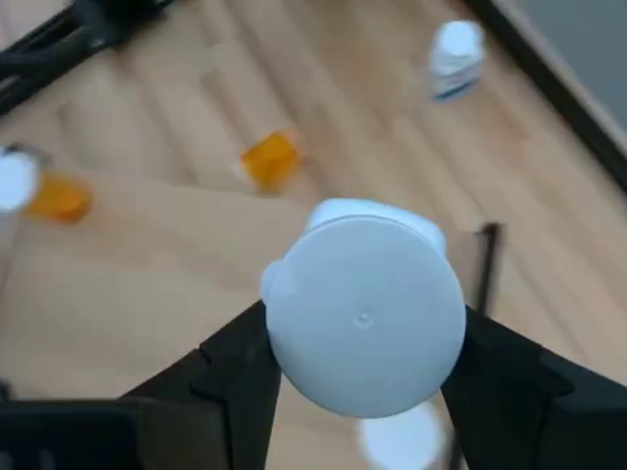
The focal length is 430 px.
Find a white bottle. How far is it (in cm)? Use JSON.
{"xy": [459, 39], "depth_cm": 40.9}
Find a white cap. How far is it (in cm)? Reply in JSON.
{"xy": [5, 170], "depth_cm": 31.8}
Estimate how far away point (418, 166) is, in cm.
48.0
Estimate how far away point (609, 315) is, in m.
0.416
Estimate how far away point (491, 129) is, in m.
0.473
